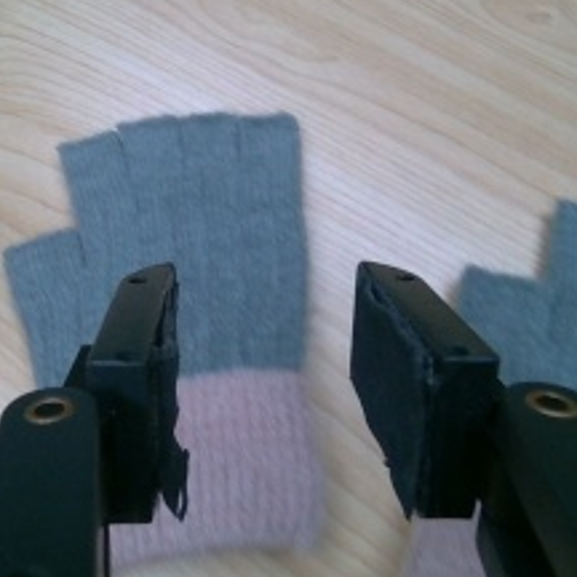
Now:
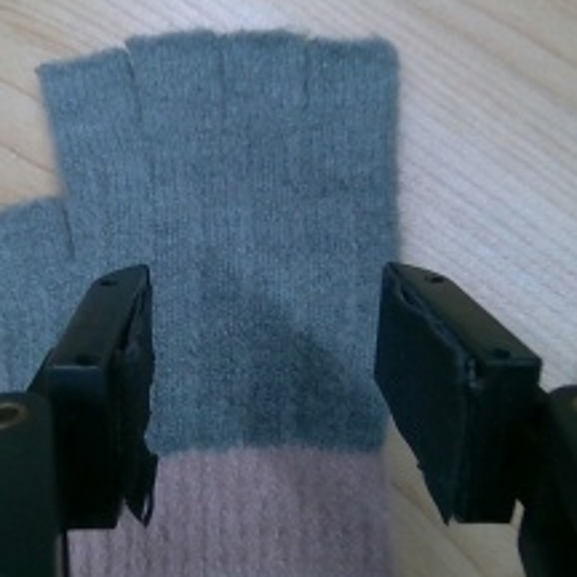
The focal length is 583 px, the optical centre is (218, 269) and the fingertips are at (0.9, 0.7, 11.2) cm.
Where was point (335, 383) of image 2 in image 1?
[266, 328]
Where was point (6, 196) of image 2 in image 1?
[35, 232]
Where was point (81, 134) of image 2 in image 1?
[88, 186]
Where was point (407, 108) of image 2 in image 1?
[307, 155]
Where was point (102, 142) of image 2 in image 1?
[103, 190]
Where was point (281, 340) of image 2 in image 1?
[228, 304]
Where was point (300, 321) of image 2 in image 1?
[241, 292]
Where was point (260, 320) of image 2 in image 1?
[214, 293]
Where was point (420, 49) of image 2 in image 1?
[314, 118]
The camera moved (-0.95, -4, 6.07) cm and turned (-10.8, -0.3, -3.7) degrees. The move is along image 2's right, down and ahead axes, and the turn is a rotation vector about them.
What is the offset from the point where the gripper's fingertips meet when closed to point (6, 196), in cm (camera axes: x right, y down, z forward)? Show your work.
Same point in image 1: (35, 232)
Lens distortion: small
Corrected for the turn = (35, 232) rotated by (10.8, 0.3, 3.7) degrees = (39, 107)
Parallax in y = 107 - 196 = -89 px
Pixels from centre = 107 - 269 = -162 px
Depth = (focal length × move down - pixels from centre × move ahead) / parallax = (583 × (-4) - (-162) × 6.07) / (-89) = (-2332 - (-983.34)) / (-89) = -1348.66 / (-89) = 15.2 cm
Right of the camera = (x - centre x) × depth / focal length = (6 - 218) × 15.2 / 583 = -5.5 cm
Down from the camera = (y - centre y) × depth / focal length = (196 - 269) × 15.2 / 583 = -1.9 cm
From the fingertips = (right, down, depth) - fingertips = (-5.5, -1.9, 15.2) - (0.9, 0.7, 11.2) = (-6.4, -2.6, 4.0) cm
Would the fingertips close on that exact spot? no
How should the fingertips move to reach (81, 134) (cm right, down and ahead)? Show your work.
Same point in image 1: (88, 186)
Lens distortion: small
Corrected for the turn = (88, 186) rotated by (10.8, 0.3, 3.7) degrees = (95, 61)
Parallax in y = 61 - 134 = -73 px
Pixels from centre = 61 - 269 = -208 px
Depth = (focal length × move down - pixels from centre × move ahead) / parallax = (583 × (-4) - (-208) × 6.07) / (-73) = (-2332 - (-1262.56)) / (-73) = -1069.44 / (-73) = 14.6 cm
Right of the camera = (x - centre x) × depth / focal length = (81 - 218) × 14.6 / 583 = -3.4 cm
Down from the camera = (y - centre y) × depth / focal length = (134 - 269) × 14.6 / 583 = -3.4 cm
From the fingertips = (right, down, depth) - fingertips = (-3.4, -3.4, 14.6) - (0.9, 0.7, 11.2) = (-4.3, -4.1, 3.4) cm
Would the fingertips close on that exact spot? no
